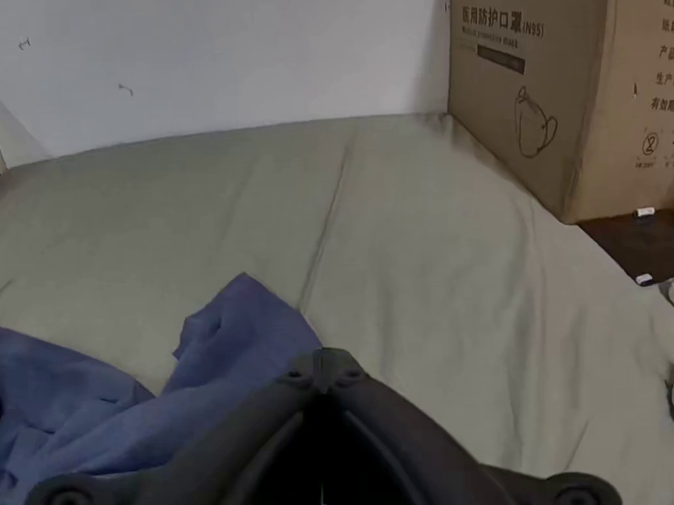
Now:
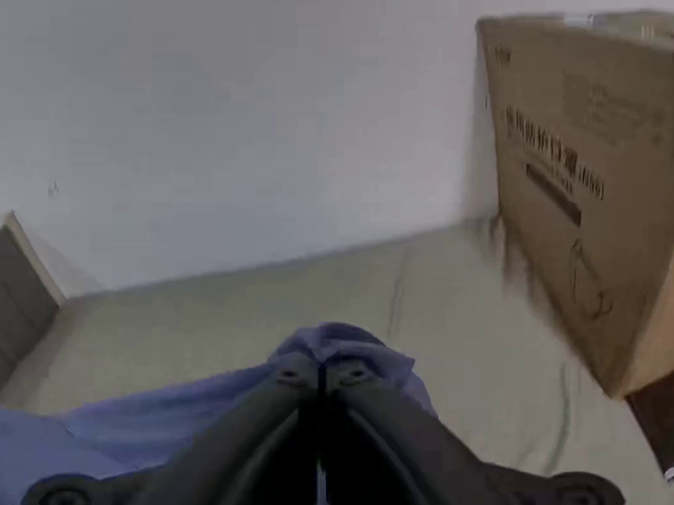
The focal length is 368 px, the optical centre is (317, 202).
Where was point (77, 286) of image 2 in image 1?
[21, 154]
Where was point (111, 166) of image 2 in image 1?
[89, 20]
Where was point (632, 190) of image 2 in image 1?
[566, 14]
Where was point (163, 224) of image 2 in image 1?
[126, 83]
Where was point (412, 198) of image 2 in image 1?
[368, 84]
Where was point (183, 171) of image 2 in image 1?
[158, 29]
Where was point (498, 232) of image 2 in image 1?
[446, 120]
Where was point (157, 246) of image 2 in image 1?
[115, 108]
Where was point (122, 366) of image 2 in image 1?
[59, 203]
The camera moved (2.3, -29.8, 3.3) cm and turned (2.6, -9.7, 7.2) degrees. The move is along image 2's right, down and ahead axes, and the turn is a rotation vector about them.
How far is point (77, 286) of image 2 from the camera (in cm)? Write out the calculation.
Same point in image 1: (21, 154)
Lens distortion: too large to triangulate
Estimated depth: about 112.8 cm
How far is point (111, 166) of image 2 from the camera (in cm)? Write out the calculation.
Same point in image 1: (89, 20)
Lens distortion: too large to triangulate
Estimated depth: about 92.0 cm
